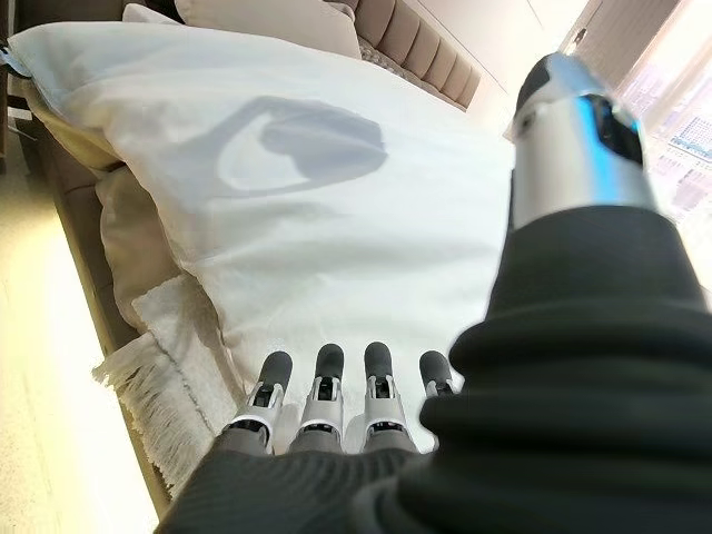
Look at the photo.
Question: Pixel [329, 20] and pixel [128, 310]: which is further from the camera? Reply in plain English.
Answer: Comparing how far pixel [329, 20] and pixel [128, 310] are from the camera, the farther is pixel [329, 20].

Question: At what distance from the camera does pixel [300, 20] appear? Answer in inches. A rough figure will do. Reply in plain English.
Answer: From the lens, pixel [300, 20] is about 39 inches away.

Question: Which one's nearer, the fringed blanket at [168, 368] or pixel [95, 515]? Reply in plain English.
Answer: Of the fringed blanket at [168, 368] and pixel [95, 515], the shallower in depth is the fringed blanket at [168, 368].

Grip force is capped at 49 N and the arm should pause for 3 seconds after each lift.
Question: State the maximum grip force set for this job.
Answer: The grip force is capped at 49 N.

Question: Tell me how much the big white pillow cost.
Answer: Can't tell from the photo

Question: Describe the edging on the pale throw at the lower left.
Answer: A shaggy fringe

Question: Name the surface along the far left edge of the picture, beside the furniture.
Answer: The floor

